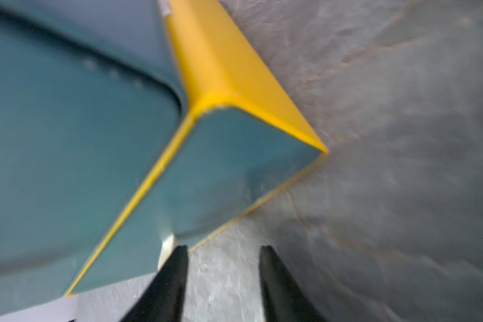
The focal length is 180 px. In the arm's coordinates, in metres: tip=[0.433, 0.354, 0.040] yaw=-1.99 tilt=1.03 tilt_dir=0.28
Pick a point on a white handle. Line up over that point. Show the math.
White handle: at (167, 245)
Going straight down, the gripper lands at: (251, 251)
Error right in the picture ≈ -0.027 m
Error up in the picture ≈ 0.003 m
Picture right, in the arm's axes = (cos(yaw), sin(yaw)) = (cos(-1.99), sin(-1.99)) = (-0.407, -0.913)
Picture up, in the arm's axes = (-sin(yaw), cos(yaw)) = (0.913, -0.407)
Move = error right × picture right + error up × picture up = -0.027 × (-0.407, -0.913) + 0.003 × (0.913, -0.407) = (0.014, 0.023) m
Target = tip + move = (0.433, 0.354) + (0.014, 0.023) = (0.447, 0.377) m
Length of the move = √(0.014² + 0.023²) = 0.027 m
Already lined up (within 0.02 m)? 0.027 ≥ 0.02, so no
